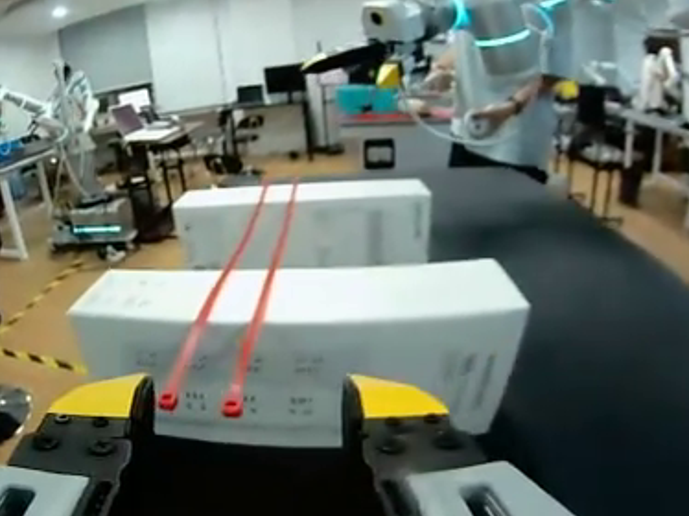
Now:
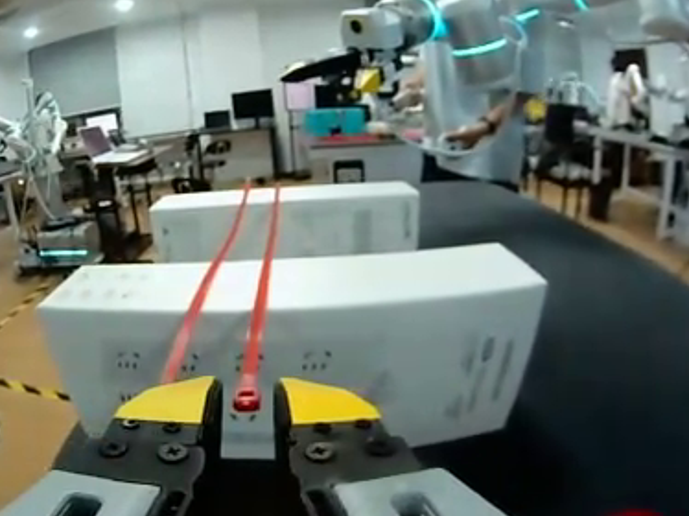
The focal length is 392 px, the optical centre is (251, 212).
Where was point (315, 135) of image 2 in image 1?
[347, 112]
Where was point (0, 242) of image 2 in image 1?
[34, 219]
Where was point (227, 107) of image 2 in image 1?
[260, 82]
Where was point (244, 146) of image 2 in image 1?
[277, 120]
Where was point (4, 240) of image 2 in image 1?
[38, 217]
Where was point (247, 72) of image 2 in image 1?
[280, 45]
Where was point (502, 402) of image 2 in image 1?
[485, 410]
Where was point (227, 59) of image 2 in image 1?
[259, 33]
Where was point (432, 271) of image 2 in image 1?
[420, 290]
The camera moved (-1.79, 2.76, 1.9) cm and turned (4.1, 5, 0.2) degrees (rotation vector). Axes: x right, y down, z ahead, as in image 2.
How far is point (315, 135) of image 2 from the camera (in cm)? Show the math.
Same point in image 1: (347, 112)
Lens distortion: small
Without the rotation = (347, 112) rotated by (-4.1, -5, -0.2) degrees = (310, 143)
Shift in y = 143 - 135 = 8 px, too small to triangulate
Depth ~ 206.2 cm
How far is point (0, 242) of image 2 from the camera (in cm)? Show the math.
Same point in image 1: (34, 219)
Lens distortion: too large to triangulate
Depth ~ 349.8 cm
